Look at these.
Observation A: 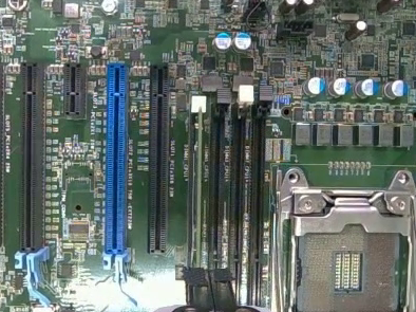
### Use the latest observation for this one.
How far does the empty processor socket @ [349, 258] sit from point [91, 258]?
Approx. 13.1 cm.

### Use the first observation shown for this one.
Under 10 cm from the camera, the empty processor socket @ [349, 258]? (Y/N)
N.

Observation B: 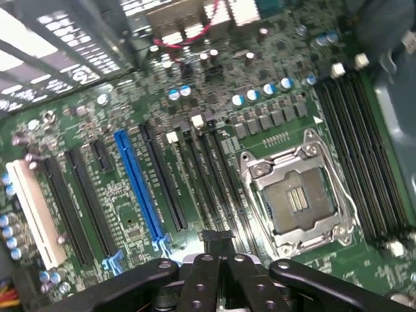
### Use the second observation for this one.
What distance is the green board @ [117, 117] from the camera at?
Approx. 20.7 cm.

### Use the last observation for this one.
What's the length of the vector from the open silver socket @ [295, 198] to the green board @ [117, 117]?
Approx. 16.1 cm.

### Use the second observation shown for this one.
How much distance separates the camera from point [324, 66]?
Approx. 19.6 cm.

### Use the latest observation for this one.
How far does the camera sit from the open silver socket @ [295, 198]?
Approx. 21.1 cm.

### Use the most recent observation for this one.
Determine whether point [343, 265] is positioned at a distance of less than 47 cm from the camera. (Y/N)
Y.

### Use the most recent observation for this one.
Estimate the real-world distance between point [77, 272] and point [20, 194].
Approx. 7.7 cm.

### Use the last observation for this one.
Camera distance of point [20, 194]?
Approx. 19.2 cm.

